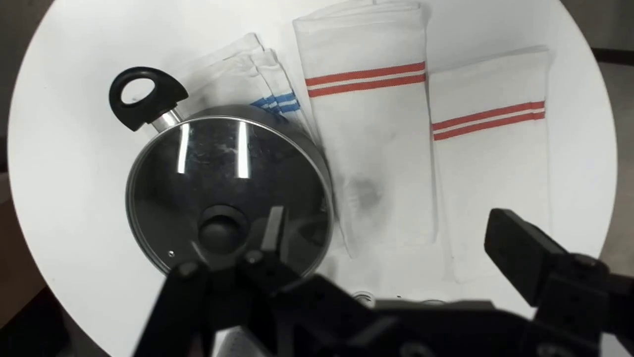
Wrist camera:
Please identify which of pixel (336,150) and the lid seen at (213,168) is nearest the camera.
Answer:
lid seen at (213,168)
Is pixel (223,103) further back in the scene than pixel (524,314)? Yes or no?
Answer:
no
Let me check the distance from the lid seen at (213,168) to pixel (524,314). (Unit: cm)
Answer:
54.9
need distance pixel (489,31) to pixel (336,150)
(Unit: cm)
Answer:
23.7
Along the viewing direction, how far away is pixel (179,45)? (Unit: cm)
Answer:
46.3
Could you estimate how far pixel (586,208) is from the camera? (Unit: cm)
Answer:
52.5
